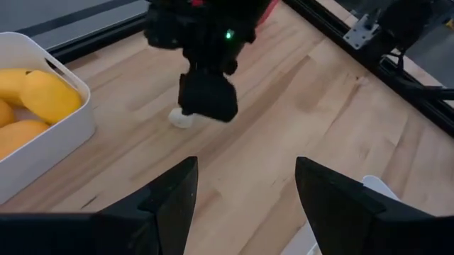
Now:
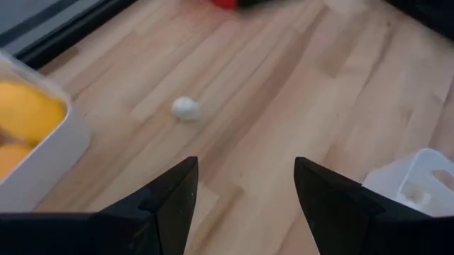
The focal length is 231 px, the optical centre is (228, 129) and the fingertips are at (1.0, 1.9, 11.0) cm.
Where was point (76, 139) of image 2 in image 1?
[84, 126]
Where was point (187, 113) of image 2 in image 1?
[181, 121]
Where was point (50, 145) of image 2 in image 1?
[62, 127]
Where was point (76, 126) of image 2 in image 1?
[87, 116]
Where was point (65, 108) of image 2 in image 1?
[83, 98]
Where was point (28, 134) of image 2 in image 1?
[46, 115]
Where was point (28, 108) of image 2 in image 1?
[52, 93]
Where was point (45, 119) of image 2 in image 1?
[64, 105]
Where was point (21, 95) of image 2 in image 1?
[50, 81]
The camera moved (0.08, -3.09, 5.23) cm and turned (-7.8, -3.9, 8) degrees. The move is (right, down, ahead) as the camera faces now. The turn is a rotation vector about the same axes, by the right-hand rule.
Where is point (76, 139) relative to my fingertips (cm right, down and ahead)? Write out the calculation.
Match in image 1: (84, 126)
Lens distortion: small
Corrected for the turn = (84, 126) rotated by (7.8, 3.9, -8) degrees = (103, 114)
Disparity in x = 103 - 76 = 27 px
Pixels from centre = 103 - 228 = -125 px
Depth = (focal length * move right - pixels from centre * move ahead) / disparity = (231 * 0.08 - (-125) * 5.23) / 27 = (18.48 - (-653.75)) / 27 = 672.23 / 27 = 24.9 cm
Right of the camera ~ -16.6 cm
Down from the camera ~ 1.0 cm
Offset = (right, down, depth) - fingertips = (-16.6, 1.0, 24.9) - (1.0, 1.9, 11.0) = (-17.6, -0.9, 13.9) cm
Between the fingers? no
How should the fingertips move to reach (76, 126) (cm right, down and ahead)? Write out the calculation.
Match in image 1: (87, 116)
Lens distortion: small
Corrected for the turn = (87, 116) rotated by (7.8, 3.9, -8) degrees = (104, 104)
Disparity in x = 104 - 76 = 28 px
Pixels from centre = 104 - 228 = -124 px
Depth = (focal length * move right - pixels from centre * move ahead) / disparity = (231 * 0.08 - (-124) * 5.23) / 28 = (18.48 - (-648.52)) / 28 = 667 / 28 = 23.8 cm
Right of the camera ~ -15.8 cm
Down from the camera ~ -0.3 cm
Offset = (right, down, depth) - fingertips = (-15.8, -0.3, 23.8) - (1.0, 1.9, 11.0) = (-16.8, -2.2, 12.8) cm
Between the fingers? no
